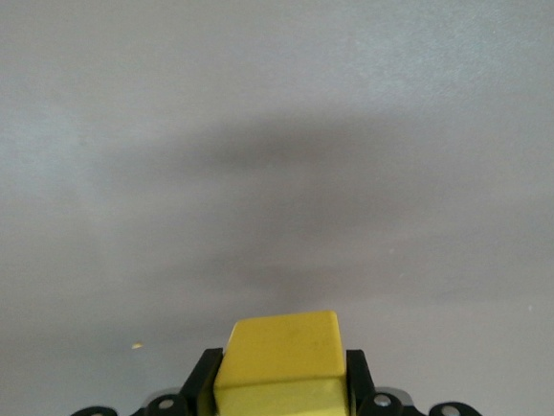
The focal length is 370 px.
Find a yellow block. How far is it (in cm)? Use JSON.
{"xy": [281, 378], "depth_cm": 13.7}
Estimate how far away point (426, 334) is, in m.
0.28
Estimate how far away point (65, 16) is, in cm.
23.2
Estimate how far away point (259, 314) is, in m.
0.29
